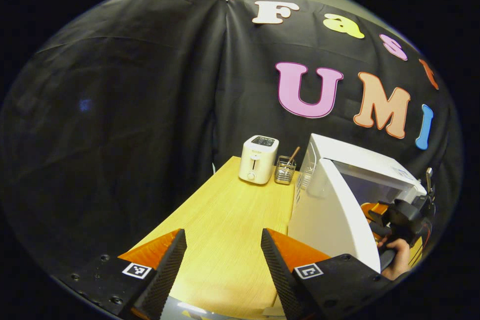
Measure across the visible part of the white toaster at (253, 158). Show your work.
True span ≈ 12.3 cm
Edge pixels: (241, 155), (273, 163)
Span in pixels = √((273 − 241)² + (163 − 155)²) = 33 px
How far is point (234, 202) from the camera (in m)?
0.486
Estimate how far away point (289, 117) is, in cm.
68.3
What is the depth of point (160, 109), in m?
0.481
